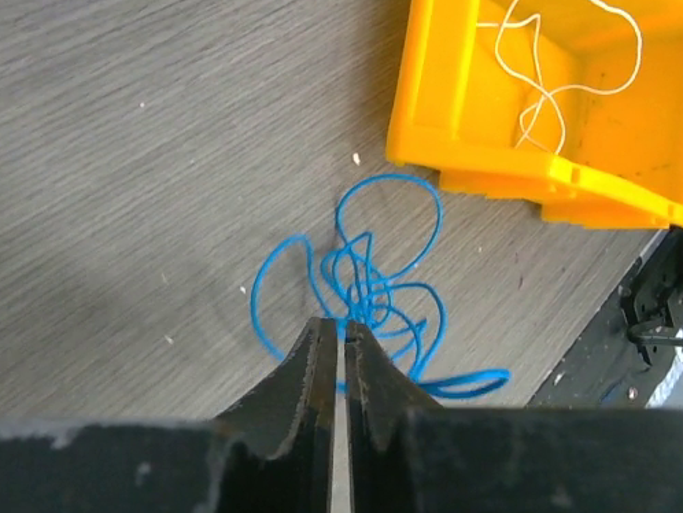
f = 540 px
Gripper pointing at the yellow bin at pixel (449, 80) with under 2 centimeters of offset from its axis?
No
